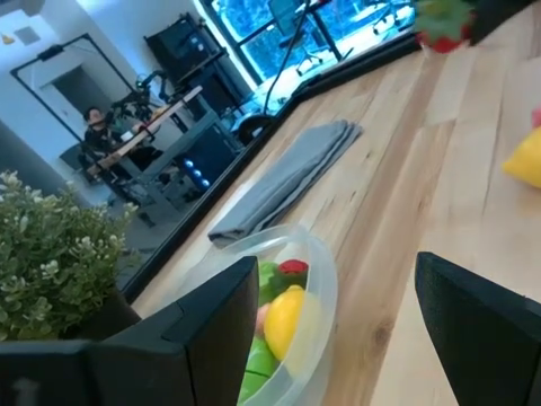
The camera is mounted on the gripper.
From the lens, the tupperware at 287,305 is about 24.3 centimeters away.
From the lens, the surface at 471,68 is about 45.7 centimeters away.
From the lens, the surface at 304,95 is about 83.2 centimeters away.
